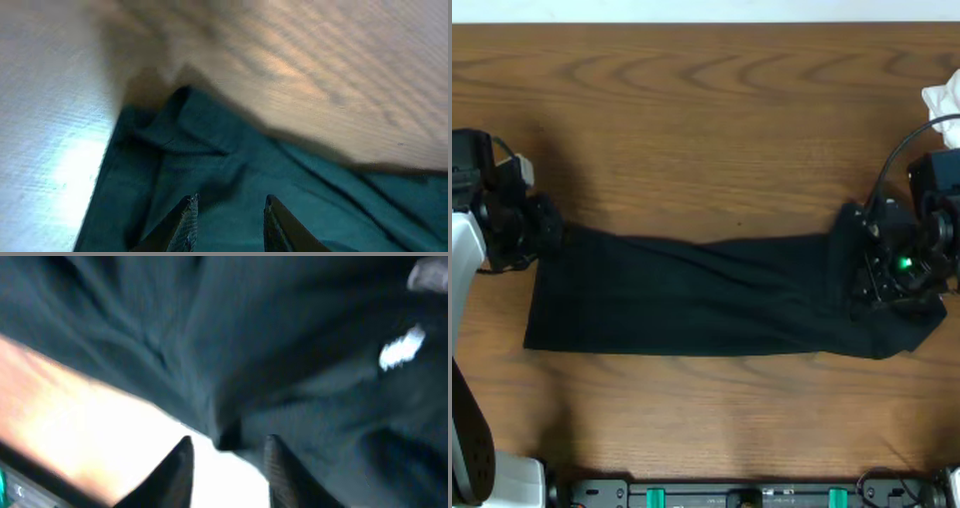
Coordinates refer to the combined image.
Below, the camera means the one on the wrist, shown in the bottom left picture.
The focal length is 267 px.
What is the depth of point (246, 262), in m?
0.156
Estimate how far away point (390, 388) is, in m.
0.144
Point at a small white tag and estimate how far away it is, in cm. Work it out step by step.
Position in the image: (401, 347)
Endpoints: (396, 339), (409, 360)
Size in the image = √((409 − 396)² + (360 − 339)²) = 25 px
Actual size ≈ 1.3 cm
Distance from the camera = focal length × actual size / size in the image = 267 × 1.3 / 25 = 13.9 cm
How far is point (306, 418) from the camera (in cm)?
16.9
